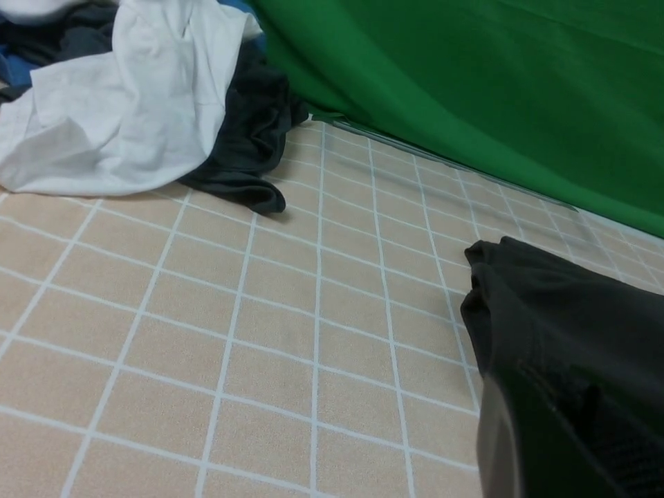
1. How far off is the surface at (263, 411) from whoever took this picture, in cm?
29.0
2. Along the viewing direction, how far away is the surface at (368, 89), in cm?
63.3
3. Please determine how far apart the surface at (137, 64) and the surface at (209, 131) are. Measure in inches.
2.5
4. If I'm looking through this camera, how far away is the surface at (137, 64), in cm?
41.6
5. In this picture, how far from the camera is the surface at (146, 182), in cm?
39.6
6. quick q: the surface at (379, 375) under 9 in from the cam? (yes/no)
no
